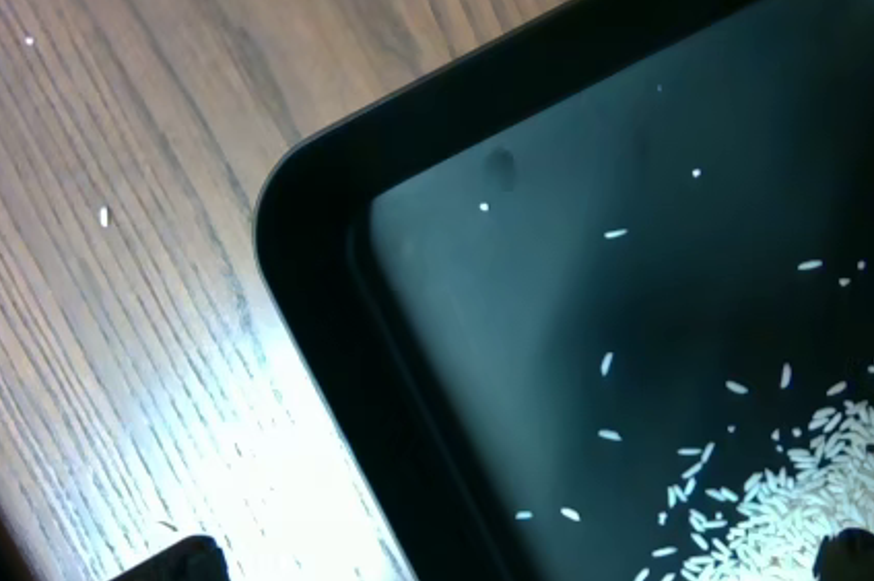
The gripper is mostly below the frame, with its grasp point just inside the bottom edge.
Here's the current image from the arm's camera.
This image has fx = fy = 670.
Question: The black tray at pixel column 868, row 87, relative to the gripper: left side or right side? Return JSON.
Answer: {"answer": "right"}

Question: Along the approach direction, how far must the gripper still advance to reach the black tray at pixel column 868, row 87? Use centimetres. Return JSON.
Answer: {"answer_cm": 12.2}

